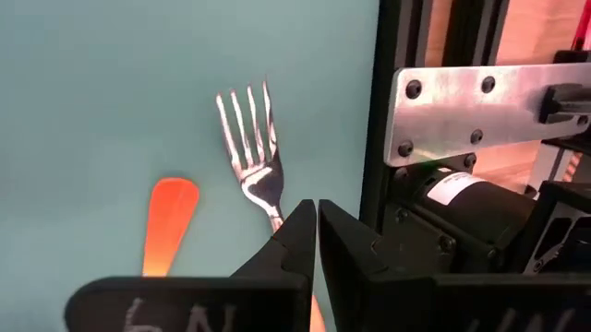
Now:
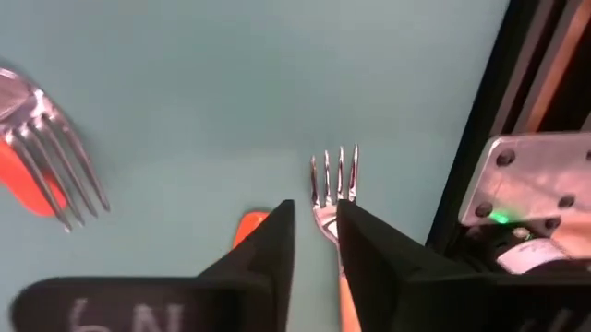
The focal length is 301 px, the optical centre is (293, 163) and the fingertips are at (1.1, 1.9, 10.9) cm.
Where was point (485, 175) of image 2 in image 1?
[399, 111]
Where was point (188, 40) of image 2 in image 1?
out of view
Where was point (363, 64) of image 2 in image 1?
out of view
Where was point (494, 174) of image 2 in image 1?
[407, 109]
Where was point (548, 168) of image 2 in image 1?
[453, 100]
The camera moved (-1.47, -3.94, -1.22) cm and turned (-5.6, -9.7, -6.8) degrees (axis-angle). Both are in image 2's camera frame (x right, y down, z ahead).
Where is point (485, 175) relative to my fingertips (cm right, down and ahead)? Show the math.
Same point in image 1: (399, 111)
Lens distortion: small
Without the rotation = (399, 111) rotated by (5.6, 9.7, 6.8) degrees = (472, 92)
Parallax in y = 92 − 175 = -83 px
Pixels from centre = 92 − 163 = -71 px
Depth = (focal length × move down − pixels from centre × move ahead) ÷ parallax = (301 × (-3.94) − (-71) × (-1.22)) ÷ (-83) = (-1185.94 − 86.62) ÷ (-83) = -1272.56 ÷ (-83) = 15.3 cm
Right of the camera = (x − centre x) × depth ÷ focal length = (485 − 293) × 15.3 ÷ 301 = 9.8 cm
Down from the camera = (y − centre y) × depth ÷ focal length = (175 − 163) × 15.3 ÷ 301 = 0.6 cm
Offset = (right, down, depth) − fingertips = (9.8, 0.6, 15.3) − (1.1, 1.9, 10.9) = (8.7, -1.3, 4.4) cm
Between the fingers? no
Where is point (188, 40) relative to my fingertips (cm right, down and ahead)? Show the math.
Same point in image 1: out of view, so can't triangulate
Depth by eye ≈ 11.1 cm
Right of the camera = (x − centre x) × depth ÷ focal length = (188 − 293) × 11.1 ÷ 301 = -3.9 cm
Down from the camera = (y − centre y) × depth ÷ focal length = (40 − 163) × 11.1 ÷ 301 = -4.5 cm
Offset = (right, down, depth) − fingertips = (-3.9, -4.5, 11.1) − (1.1, 1.9, 10.9) = (-5.0, -6.4, 0.2) cm
Between the fingers? no
